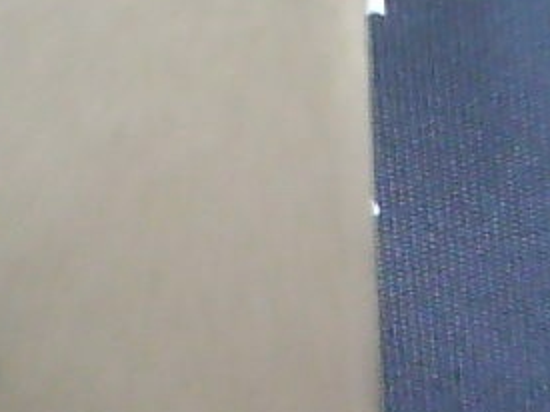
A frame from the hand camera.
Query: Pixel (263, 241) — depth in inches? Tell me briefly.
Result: 4.2 in, roughly.
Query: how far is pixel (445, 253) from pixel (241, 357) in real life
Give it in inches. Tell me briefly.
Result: 6.8 in or so.
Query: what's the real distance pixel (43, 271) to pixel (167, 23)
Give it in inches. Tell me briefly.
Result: Around 1.2 in.
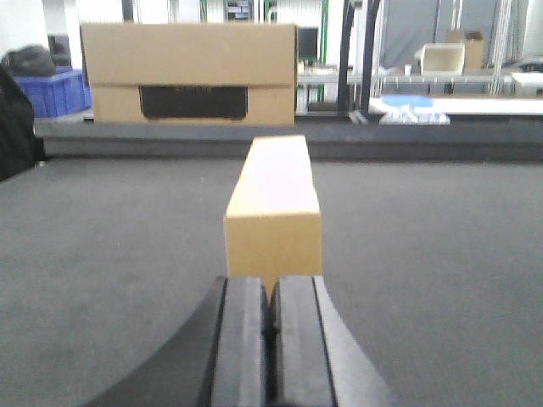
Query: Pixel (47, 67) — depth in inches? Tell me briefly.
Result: 66.5 in, roughly.
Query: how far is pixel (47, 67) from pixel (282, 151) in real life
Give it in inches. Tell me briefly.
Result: 64.6 in or so.
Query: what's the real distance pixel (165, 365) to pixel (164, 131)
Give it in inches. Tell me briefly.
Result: Around 36.0 in.
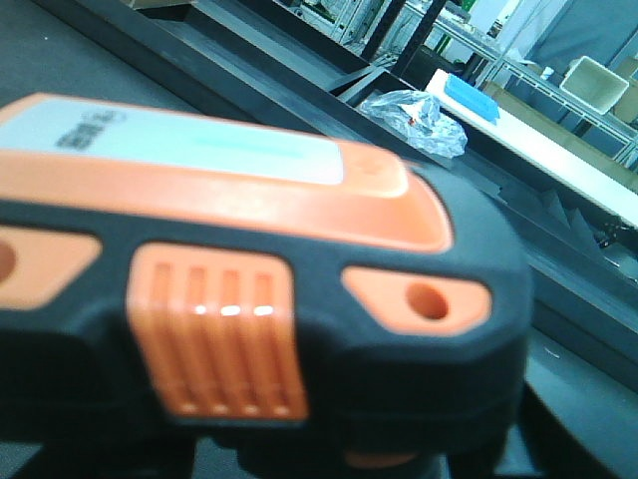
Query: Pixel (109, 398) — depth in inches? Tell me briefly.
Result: 2.5 in, roughly.
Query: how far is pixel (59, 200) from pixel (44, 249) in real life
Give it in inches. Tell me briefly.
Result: 0.3 in or so.
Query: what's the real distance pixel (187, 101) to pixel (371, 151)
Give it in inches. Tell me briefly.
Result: Around 28.1 in.
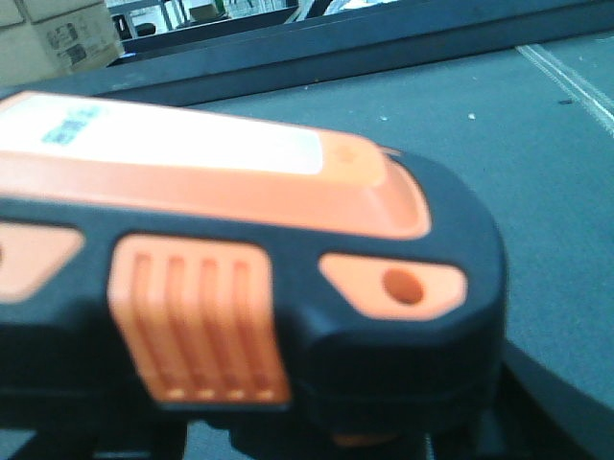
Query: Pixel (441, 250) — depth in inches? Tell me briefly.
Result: 2.6 in, roughly.
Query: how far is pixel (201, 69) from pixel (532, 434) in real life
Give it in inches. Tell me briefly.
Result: 28.7 in or so.
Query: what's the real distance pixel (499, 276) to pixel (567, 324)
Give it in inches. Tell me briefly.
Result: Around 9.1 in.
